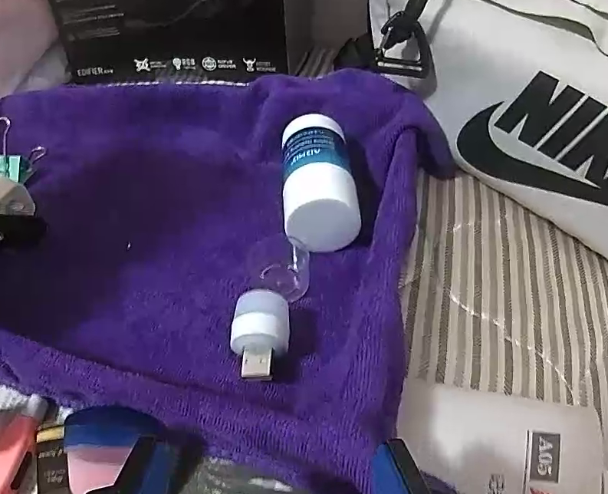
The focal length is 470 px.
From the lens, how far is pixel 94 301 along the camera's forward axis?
0.217 metres

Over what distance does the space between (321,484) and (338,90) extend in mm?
224

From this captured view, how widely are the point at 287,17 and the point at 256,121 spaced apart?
108mm

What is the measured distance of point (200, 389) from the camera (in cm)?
18.3

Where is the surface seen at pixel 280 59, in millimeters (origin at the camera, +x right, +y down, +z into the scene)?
(-16, -149, 354)

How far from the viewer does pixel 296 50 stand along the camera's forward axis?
0.371 m

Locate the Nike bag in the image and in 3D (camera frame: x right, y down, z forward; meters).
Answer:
(606,114), at (0.142, -0.068, 0.184)

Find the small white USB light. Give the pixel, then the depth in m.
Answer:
(259, 333), 0.177 m

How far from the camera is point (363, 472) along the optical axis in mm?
129

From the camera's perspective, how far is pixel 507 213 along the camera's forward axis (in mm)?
263

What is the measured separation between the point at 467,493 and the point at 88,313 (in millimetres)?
188

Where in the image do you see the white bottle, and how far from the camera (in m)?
[319, 183], 0.216 m

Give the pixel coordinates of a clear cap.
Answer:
(284,271)

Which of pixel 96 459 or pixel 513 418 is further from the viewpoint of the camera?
pixel 513 418

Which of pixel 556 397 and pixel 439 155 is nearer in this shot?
pixel 556 397

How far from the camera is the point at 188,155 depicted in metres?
0.293

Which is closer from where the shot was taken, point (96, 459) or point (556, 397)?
point (96, 459)

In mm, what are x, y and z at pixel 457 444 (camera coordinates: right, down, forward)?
(61, 74, 165)

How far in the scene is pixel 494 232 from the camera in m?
0.251

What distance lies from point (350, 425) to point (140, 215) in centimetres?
17.8

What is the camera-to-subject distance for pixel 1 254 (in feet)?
0.801
